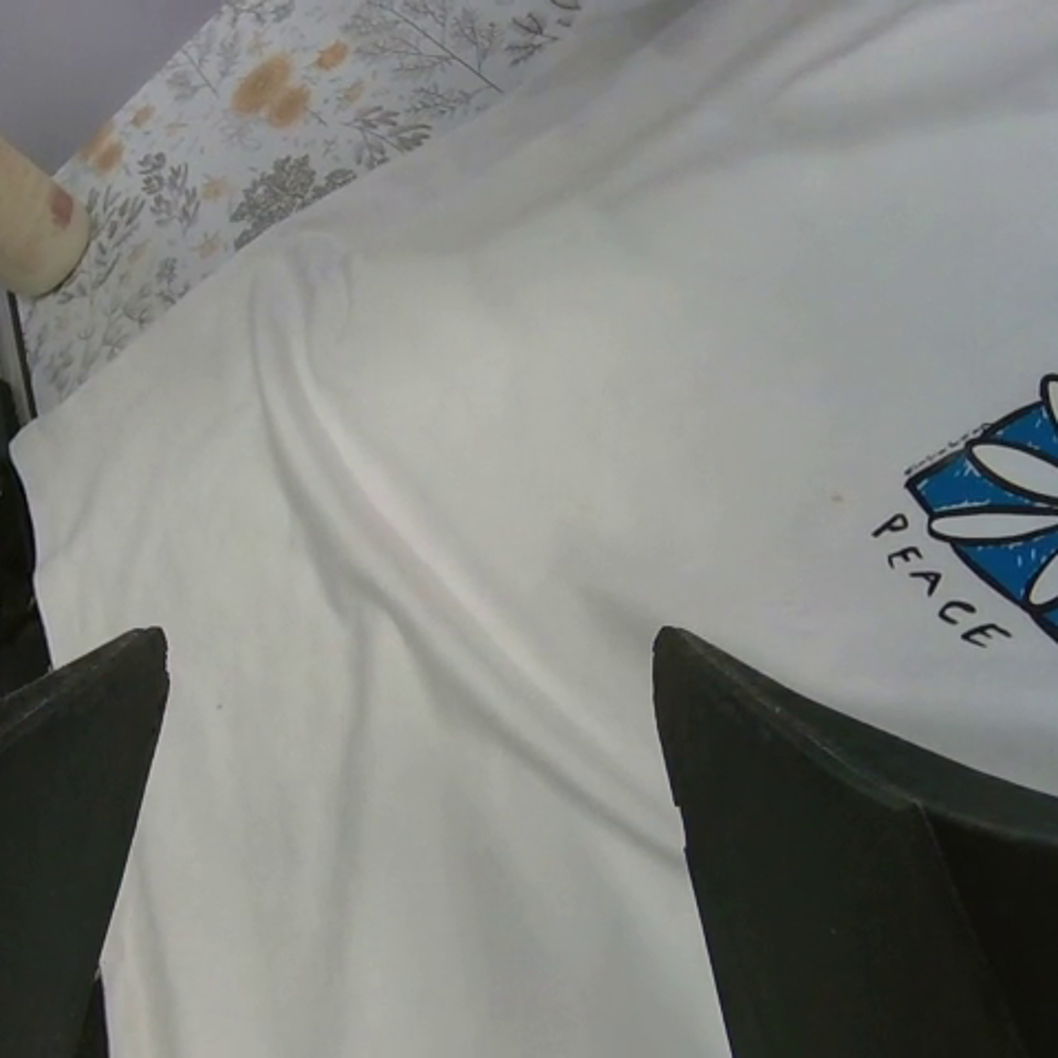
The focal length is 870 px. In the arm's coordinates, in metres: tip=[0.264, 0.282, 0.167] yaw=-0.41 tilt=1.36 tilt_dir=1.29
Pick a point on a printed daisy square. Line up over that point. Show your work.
Printed daisy square: at (1023, 501)
Going straight down, the gripper lands at: (654, 782)
Error right in the image ~ 0.112 m
Error up in the image ~ 0.067 m
Image right, in the arm's axes = (cos(yaw), sin(yaw)) = (cos(-0.41), sin(-0.41)) = (0.917, -0.399)
Image up, in the arm's axes = (-sin(yaw), cos(yaw)) = (0.399, 0.917)
Move = error right * image right + error up * image up = 0.112 * (0.917, -0.399) + 0.067 * (0.399, 0.917) = (0.129, 0.017) m
Target = tip + move = (0.264, 0.282) + (0.129, 0.017) = (0.393, 0.299) m
Distance to move = sqrt(0.129**2 + 0.017**2) = 0.130 m
Lined up before moving (within 0.02 m)? 0.130 >= 0.02, so no
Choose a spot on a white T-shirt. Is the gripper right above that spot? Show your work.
White T-shirt: at (719, 342)
Going straight down, the gripper lands at: (654, 782)
Error right in the image ~ 0.040 m
Error up in the image ~ 0.151 m
Image right, in the arm's axes = (cos(yaw), sin(yaw)) = (cos(-0.41), sin(-0.41)) = (0.917, -0.399)
Image up, in the arm's axes = (-sin(yaw), cos(yaw)) = (0.399, 0.917)
Move = error right * image right + error up * image up = 0.040 * (0.917, -0.399) + 0.151 * (0.399, 0.917) = (0.097, 0.123) m
Target = tip + move = (0.264, 0.282) + (0.097, 0.123) = (0.361, 0.405) m
Distance to move = sqrt(0.097**2 + 0.123**2) = 0.157 m
Lined up (within 0.02 m)? 0.157 >= 0.02, so no
